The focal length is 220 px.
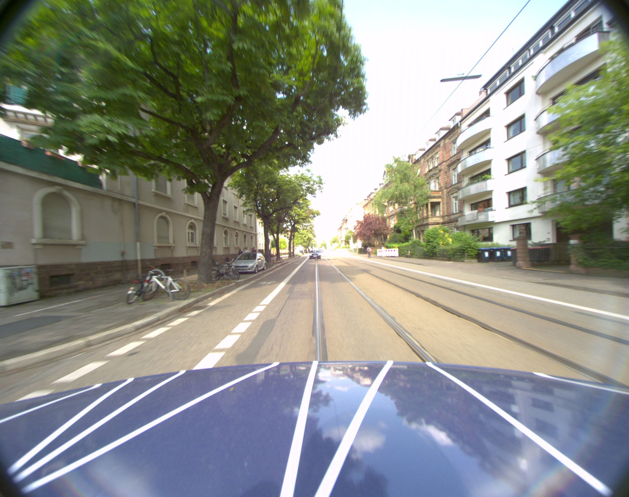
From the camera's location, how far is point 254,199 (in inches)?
817

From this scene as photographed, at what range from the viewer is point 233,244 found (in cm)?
2398

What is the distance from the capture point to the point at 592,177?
7867 millimetres

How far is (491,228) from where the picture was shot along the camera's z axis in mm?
21711

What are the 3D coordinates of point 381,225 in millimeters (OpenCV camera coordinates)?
(13249, -5015, 44261)

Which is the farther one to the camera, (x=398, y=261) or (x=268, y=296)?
(x=398, y=261)

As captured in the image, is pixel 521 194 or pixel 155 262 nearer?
pixel 155 262

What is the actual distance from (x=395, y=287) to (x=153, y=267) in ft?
41.0

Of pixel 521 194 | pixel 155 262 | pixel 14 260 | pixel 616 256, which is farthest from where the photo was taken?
pixel 521 194

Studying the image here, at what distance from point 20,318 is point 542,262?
21.3m

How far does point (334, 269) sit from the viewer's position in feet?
52.3

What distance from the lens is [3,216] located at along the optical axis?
252 inches

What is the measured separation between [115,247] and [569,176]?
64.2ft

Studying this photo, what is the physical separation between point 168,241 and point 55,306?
7.40 m

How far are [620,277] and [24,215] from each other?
66.9 feet

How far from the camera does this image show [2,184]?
6.40 meters

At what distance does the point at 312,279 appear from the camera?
11.8 meters

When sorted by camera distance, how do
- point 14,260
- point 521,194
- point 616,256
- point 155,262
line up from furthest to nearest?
point 521,194 → point 155,262 → point 616,256 → point 14,260

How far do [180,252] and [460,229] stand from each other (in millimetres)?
28346

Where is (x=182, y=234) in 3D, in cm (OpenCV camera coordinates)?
(-901, -113, 1490)

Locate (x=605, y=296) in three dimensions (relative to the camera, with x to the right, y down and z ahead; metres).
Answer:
(8.48, 1.32, 6.46)

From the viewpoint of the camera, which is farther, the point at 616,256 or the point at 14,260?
the point at 616,256

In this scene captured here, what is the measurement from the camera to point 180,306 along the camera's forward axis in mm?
6774
